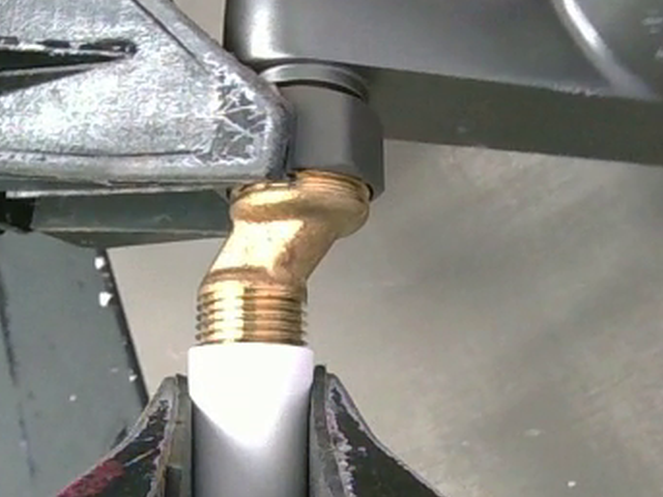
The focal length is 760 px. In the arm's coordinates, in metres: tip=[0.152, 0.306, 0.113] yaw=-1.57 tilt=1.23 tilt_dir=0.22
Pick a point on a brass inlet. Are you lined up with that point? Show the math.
Brass inlet: pixel (287, 221)
Spot straight below the gripper: (438, 439)
Gap right in the image ≈ 0.019 m, after correcting for the viewing angle (in raw pixels, the point is left of the landing spot)
Gap up in the image ≈ 0.024 m
Image right, in the arm's axes = (cos(yaw), sin(yaw)) = (cos(-1.57), sin(-1.57)) = (0.001, -1.000)
Image up, in the arm's axes = (-sin(yaw), cos(yaw)) = (1.000, 0.001)
Move = gap right * image right + gap up * image up = 0.019 * (0.001, -1.000) + 0.024 * (1.000, 0.001) = (0.024, -0.019) m
New position = tip + move = (0.152, 0.306) + (0.024, -0.019) = (0.176, 0.287) m
Distance to move = sqrt(0.024^2 + (-0.019)^2) = 0.031 m
Lined up (within 0.02 m)? 0.031 >= 0.02, so no
